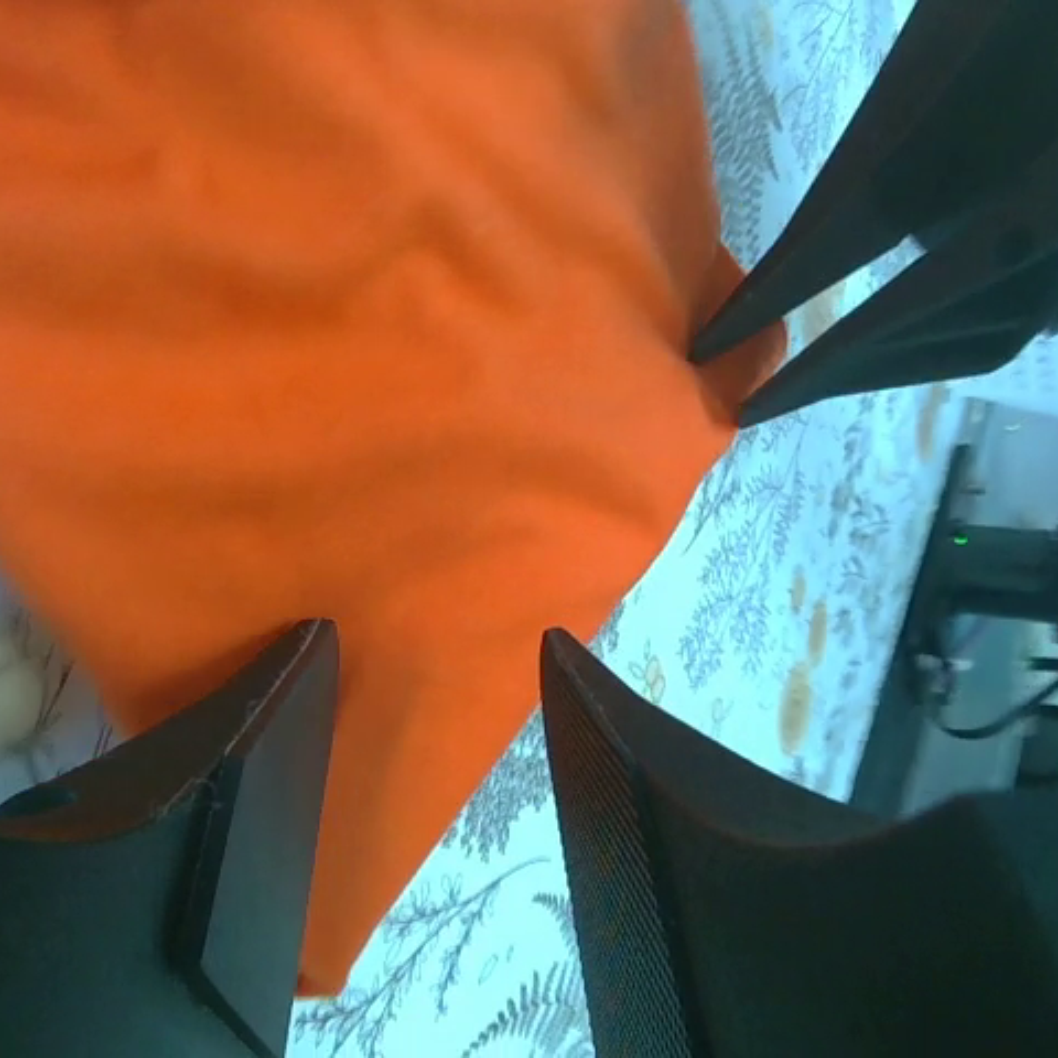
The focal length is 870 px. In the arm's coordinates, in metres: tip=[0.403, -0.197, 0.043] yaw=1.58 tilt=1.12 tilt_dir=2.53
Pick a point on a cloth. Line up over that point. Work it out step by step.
Cloth: at (267, 318)
Spot straight below the gripper: (329, 625)
Gap right in the image ≈ -0.016 m
Gap up in the image ≈ 0.055 m
Image right, in the arm's axes = (cos(yaw), sin(yaw)) = (cos(1.58), sin(1.58)) = (-0.009, 1.000)
Image up, in the arm's axes = (-sin(yaw), cos(yaw)) = (-1.000, -0.009)
Move = gap right * image right + gap up * image up = -0.016 * (-0.009, 1.000) + 0.055 * (-1.000, -0.009) = (-0.055, -0.016) m
New position = tip + move = (0.403, -0.197) + (-0.055, -0.016) = (0.348, -0.213) m
Length of the move = sqrt((-0.055)^2 + (-0.016)^2) = 0.057 m
Already lined up (within 0.02 m)? 0.057 >= 0.02, so no
